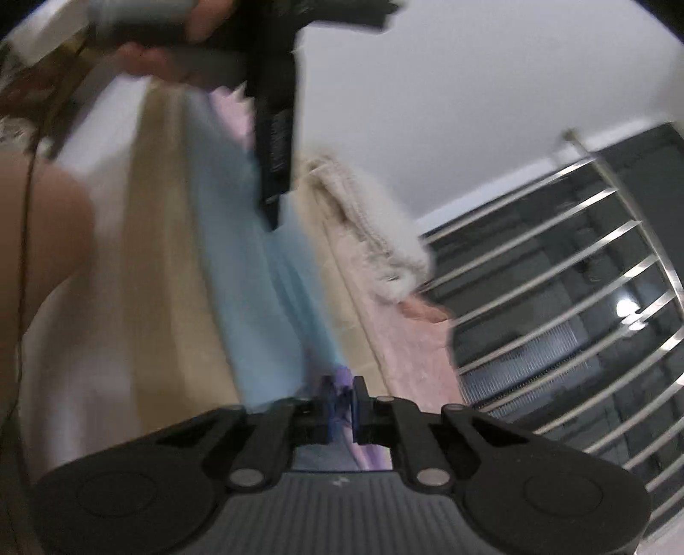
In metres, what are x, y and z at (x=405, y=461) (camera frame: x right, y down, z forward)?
(0.014, 0.033, 0.062)

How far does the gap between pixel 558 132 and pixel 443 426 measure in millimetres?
1195

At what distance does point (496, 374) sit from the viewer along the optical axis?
824 millimetres

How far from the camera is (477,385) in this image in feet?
2.74

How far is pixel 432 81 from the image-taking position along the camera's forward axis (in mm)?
527

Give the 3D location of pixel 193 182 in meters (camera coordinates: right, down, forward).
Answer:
(-0.088, -0.075, 0.165)

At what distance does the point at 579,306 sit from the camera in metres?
0.72

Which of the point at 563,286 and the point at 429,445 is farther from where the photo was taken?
the point at 563,286

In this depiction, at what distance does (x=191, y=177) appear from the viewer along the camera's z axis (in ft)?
0.55

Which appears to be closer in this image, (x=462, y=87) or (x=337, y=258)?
(x=337, y=258)

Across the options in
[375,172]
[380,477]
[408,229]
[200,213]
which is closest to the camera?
[380,477]

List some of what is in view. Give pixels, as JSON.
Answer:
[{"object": "blue cloth", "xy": [265, 278]}]

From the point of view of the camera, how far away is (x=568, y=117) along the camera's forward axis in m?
0.71

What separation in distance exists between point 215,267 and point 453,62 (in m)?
0.67

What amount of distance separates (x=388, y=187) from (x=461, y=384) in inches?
23.41

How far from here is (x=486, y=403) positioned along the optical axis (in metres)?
0.81

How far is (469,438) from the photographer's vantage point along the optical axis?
2.68 inches

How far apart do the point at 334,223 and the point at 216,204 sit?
352 millimetres
